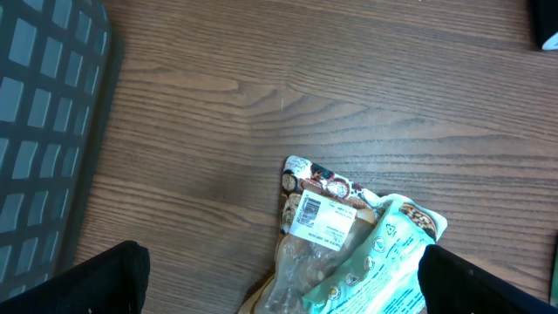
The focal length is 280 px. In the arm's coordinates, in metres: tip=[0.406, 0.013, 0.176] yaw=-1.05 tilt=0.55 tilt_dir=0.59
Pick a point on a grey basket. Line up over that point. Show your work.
Grey basket: at (55, 30)
Going straight down, the gripper lands at: (286, 213)
Offset right in the image ≈ -0.156 m
Offset up in the image ≈ 0.126 m
Image right, in the arm's axes = (cos(yaw), sin(yaw)) = (cos(-1.05), sin(-1.05)) = (0.498, -0.867)
Image up, in the arm's axes = (-sin(yaw), cos(yaw)) = (0.867, 0.498)
Move = offset right × image right + offset up × image up = -0.156 × (0.498, -0.867) + 0.126 × (0.867, 0.498) = (0.032, 0.198) m
Target = tip + move = (0.406, 0.013) + (0.032, 0.198) = (0.438, 0.211) m
Distance to move = √(0.032² + 0.198²) = 0.201 m
Already lined up (within 0.02 m)? 0.201 ≥ 0.02, so no
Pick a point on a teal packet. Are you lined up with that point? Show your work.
Teal packet: at (370, 286)
Going straight down, the gripper lands at: (286, 213)
Offset right in the image ≈ 0.068 m
Offset up in the image ≈ -0.055 m
Image right, in the arm's axes = (cos(yaw), sin(yaw)) = (cos(-1.05), sin(-1.05)) = (0.498, -0.867)
Image up, in the arm's axes = (-sin(yaw), cos(yaw)) = (0.867, 0.498)
Move = offset right × image right + offset up × image up = 0.068 × (0.498, -0.867) + (-0.055) × (0.867, 0.498) = (-0.014, -0.086) m
Target = tip + move = (0.406, 0.013) + (-0.014, -0.086) = (0.392, -0.073) m
Distance to move = √((-0.014)² + (-0.086)²) = 0.087 m
Lined up (within 0.02 m)? 0.087 ≥ 0.02, so no
